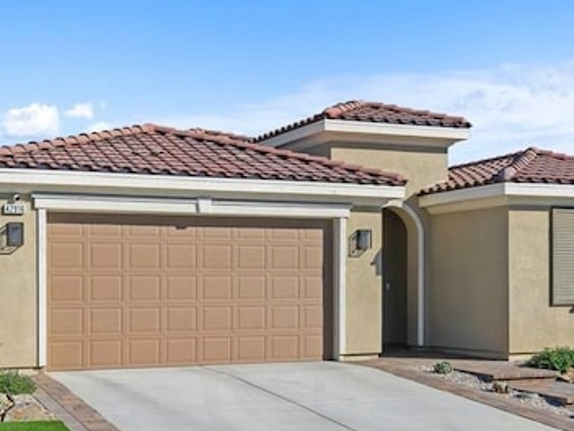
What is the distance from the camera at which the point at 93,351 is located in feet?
56.7

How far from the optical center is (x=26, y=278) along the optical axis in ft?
55.1

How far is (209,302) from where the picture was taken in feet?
59.2

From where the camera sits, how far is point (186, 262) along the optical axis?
58.8ft

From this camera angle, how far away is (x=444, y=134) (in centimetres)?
2160

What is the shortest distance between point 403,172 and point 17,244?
7789 mm

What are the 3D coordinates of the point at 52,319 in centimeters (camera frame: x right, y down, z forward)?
(-335, 148, 1699)

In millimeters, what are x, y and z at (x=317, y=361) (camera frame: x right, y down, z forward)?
(484, 2333, 18835)

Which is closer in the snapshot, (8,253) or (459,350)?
(8,253)

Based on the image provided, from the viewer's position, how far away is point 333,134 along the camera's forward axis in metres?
20.9

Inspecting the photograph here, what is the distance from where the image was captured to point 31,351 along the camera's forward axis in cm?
1675

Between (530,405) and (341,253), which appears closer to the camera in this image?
(530,405)

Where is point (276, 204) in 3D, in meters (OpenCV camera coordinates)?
(-0.17, -0.17, 18.46)

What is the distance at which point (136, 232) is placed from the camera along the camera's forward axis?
17.6 meters

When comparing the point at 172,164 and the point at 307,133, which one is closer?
the point at 172,164

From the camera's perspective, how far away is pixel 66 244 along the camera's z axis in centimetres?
1711

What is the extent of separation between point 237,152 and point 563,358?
626 centimetres

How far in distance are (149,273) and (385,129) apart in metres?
5.75

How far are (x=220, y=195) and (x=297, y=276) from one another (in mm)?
1925

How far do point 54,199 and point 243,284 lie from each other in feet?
10.8

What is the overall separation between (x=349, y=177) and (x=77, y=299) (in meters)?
4.81
